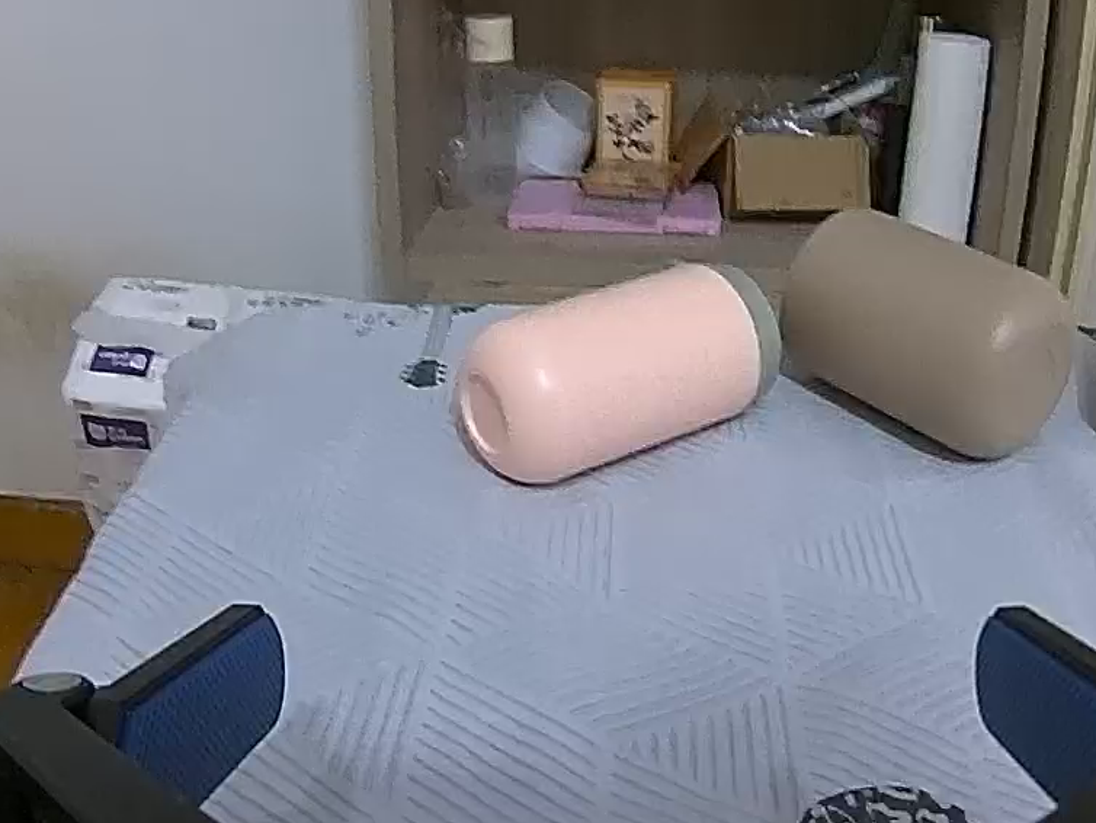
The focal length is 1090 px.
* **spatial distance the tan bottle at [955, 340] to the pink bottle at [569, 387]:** 0.144m.
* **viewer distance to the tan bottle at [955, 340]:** 0.388m.
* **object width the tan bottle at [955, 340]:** 0.072m.
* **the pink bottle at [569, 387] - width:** 0.059m.
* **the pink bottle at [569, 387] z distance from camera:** 0.367m.
